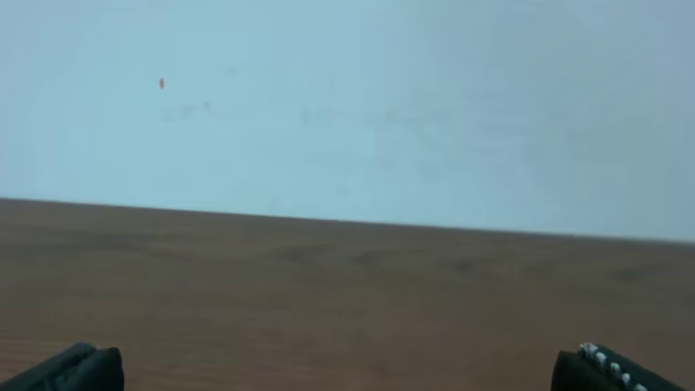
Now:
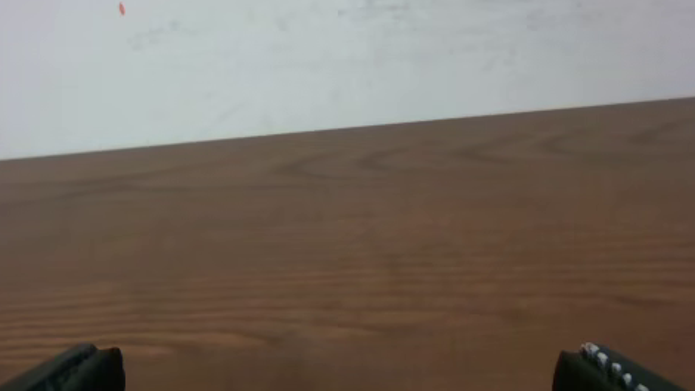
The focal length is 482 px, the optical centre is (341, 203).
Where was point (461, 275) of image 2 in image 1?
out of view
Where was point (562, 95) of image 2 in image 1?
[554, 222]
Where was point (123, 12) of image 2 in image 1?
[162, 86]
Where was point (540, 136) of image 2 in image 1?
[530, 259]
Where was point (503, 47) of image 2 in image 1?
[504, 171]
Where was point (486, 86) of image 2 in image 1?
[484, 203]
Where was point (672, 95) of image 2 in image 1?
[654, 237]
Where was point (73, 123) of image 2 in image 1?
[90, 175]
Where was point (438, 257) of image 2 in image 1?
[423, 369]
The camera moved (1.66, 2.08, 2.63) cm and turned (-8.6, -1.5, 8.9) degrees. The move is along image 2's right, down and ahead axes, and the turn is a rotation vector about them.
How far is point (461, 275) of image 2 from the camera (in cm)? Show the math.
Match in image 1: out of view, so can't triangulate
Depth by eye ~ 36.2 cm
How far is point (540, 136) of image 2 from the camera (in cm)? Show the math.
Match in image 1: (530, 259)
Lens distortion: small
Without the rotation = (530, 259) rotated by (8.6, 1.5, -8.9) degrees = (545, 156)
Disparity in y = 156 - 136 = 20 px
Pixels from centre = 156 - 203 = -47 px
Depth = (focal length * move down - pixels from centre * move ahead) / disparity = (482 * 2.08 - (-47) * 2.63) / 20 = (1002.56 - (-123.61)) / 20 = 1126.17 / 20 = 56.3 cm
